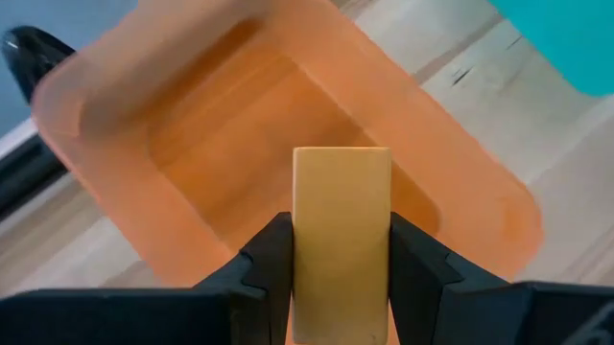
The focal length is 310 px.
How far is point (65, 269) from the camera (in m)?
0.185
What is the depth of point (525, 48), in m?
0.194
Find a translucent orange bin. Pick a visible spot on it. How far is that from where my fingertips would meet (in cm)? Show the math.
Where the fingertips would meet: pixel (337, 229), depth: about 11.0 cm
Translucent orange bin: pixel (221, 81), depth: about 19.5 cm
Forward = object depth - fingertip depth = 19.5 - 11.0 = 8.5 cm
Right of the fingertips: about -6.5 cm
Down from the fingertips: about -7.8 cm
Total distance = sqrt(forward^2 + right^2 + down^2) = sqrt(8.5^2 + (-6.5)^2 + (-7.8)^2) = 13.2 cm
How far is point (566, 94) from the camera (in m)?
0.190
